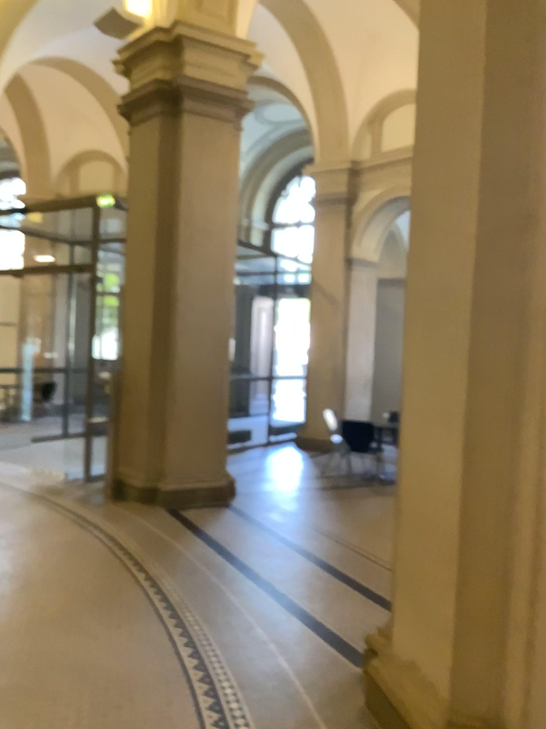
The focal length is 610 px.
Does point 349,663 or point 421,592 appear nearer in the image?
point 421,592

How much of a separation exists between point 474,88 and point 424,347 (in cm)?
102

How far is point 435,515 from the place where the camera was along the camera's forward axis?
2.45 meters

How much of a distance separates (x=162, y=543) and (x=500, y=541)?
10.4 feet

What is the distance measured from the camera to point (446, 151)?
249cm

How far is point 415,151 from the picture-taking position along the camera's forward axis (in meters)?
2.76

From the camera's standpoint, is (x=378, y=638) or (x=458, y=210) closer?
(x=458, y=210)

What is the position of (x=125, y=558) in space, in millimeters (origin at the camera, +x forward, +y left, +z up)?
(4488, 1076, -1476)

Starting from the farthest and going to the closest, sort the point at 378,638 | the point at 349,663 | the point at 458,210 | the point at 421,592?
the point at 349,663 → the point at 378,638 → the point at 421,592 → the point at 458,210

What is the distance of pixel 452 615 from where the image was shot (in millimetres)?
2277

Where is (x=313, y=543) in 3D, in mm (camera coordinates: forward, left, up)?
(4977, -333, -1521)

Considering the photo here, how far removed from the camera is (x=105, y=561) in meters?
4.41

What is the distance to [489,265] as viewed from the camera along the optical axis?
2262 millimetres

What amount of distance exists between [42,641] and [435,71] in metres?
3.39

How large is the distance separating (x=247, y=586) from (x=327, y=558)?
829mm

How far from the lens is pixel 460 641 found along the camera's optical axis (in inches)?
89.3

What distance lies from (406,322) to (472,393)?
21.8 inches

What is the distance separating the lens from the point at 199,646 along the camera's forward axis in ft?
10.7

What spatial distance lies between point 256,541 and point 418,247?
3136 mm

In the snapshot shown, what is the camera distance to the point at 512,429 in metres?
2.21

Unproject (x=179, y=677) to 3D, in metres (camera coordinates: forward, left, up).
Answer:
(2.94, 0.45, -1.54)

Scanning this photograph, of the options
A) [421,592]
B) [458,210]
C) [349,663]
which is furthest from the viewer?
[349,663]

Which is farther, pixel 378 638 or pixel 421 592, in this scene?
pixel 378 638
